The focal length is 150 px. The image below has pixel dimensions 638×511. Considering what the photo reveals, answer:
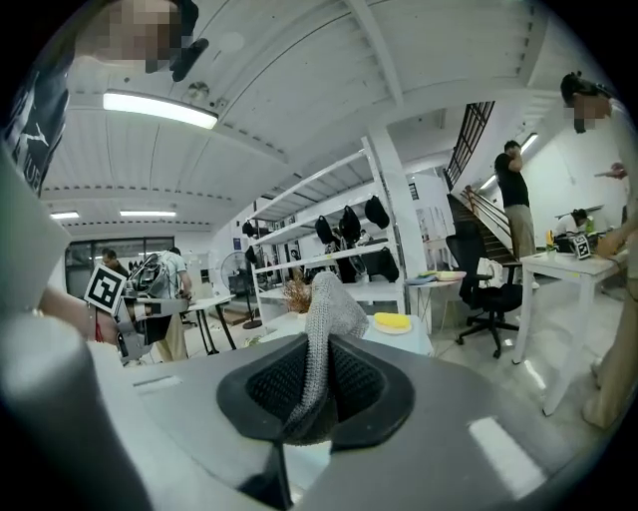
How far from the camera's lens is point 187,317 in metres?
2.97

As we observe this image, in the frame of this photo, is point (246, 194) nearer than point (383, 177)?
No

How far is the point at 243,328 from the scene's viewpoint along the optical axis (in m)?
2.47

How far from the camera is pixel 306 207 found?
2242 mm

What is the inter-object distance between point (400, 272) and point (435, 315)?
890 millimetres

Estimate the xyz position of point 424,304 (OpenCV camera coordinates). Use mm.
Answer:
(1059, 473, 1279)

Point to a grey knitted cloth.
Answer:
(323, 299)

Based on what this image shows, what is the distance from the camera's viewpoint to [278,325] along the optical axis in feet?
6.65

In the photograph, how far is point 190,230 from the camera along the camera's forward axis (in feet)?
12.25

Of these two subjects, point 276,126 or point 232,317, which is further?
point 232,317

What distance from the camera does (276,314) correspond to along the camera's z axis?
2.76 m

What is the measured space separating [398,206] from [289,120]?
5.872ft

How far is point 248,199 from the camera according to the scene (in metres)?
3.04

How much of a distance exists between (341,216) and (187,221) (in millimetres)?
4482

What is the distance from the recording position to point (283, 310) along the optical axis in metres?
2.81

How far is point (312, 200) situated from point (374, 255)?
1.12 m

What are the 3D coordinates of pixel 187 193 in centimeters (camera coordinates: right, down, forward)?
(-268.5, -133.2, 238.9)

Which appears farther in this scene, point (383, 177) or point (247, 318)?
point (247, 318)
